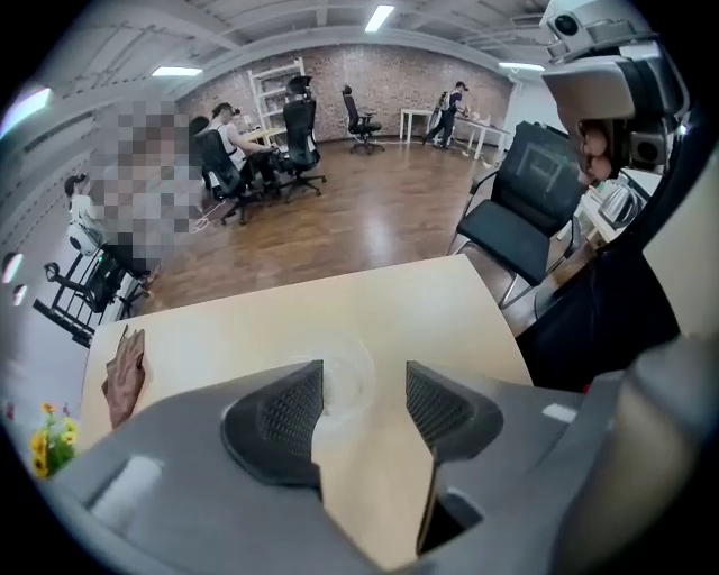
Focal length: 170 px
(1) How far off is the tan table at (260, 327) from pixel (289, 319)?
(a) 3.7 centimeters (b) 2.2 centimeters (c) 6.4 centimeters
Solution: (a)
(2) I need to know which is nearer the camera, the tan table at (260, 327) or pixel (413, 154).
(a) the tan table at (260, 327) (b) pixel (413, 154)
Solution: (a)
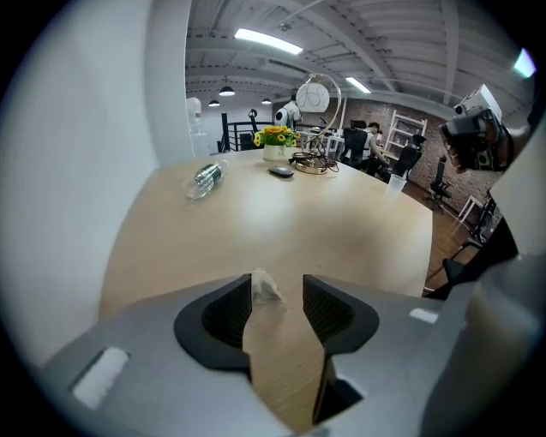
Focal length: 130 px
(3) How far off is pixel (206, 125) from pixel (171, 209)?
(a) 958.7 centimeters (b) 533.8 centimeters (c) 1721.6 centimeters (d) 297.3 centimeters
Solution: (b)
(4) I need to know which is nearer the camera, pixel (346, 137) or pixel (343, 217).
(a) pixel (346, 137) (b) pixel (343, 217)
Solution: (b)
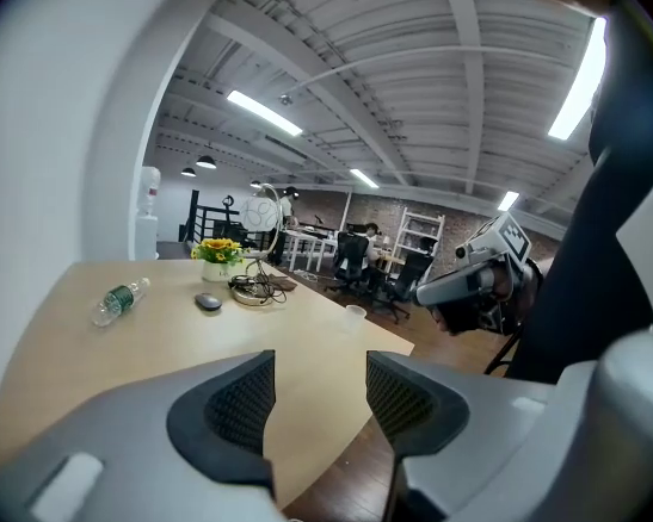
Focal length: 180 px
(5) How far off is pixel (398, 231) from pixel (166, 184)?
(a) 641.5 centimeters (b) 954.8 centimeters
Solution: (a)
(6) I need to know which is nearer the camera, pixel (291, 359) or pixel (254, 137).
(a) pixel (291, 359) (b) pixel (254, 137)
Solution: (a)
